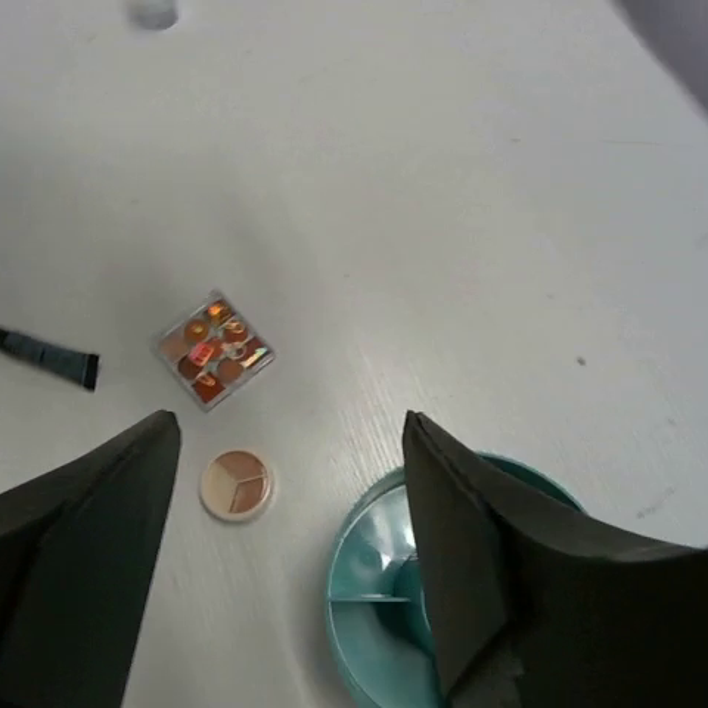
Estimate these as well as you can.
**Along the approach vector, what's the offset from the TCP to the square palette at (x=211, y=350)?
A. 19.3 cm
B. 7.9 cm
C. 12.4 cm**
A

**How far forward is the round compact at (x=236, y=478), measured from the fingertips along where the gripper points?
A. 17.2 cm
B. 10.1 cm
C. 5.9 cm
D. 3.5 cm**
B

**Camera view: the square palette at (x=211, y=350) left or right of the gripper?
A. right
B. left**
B

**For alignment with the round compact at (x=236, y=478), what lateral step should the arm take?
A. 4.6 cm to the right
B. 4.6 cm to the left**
B

